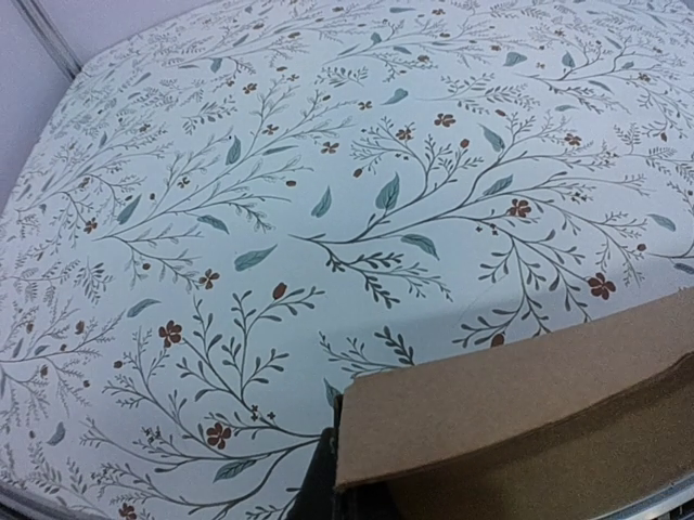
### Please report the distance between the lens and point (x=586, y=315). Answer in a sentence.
From where the picture was taken, point (x=586, y=315) is about 0.182m away.

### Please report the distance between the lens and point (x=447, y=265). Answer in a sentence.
From where the picture was taken, point (x=447, y=265) is about 0.215m away.

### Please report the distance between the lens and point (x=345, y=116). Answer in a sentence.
From where the picture was taken, point (x=345, y=116) is about 0.291m away.

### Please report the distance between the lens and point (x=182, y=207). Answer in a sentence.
From where the picture was taken, point (x=182, y=207) is about 0.279m away.

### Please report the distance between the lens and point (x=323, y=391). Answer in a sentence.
From where the picture was taken, point (x=323, y=391) is about 0.193m away.

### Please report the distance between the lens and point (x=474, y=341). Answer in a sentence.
From where the picture was taken, point (x=474, y=341) is about 0.190m away.

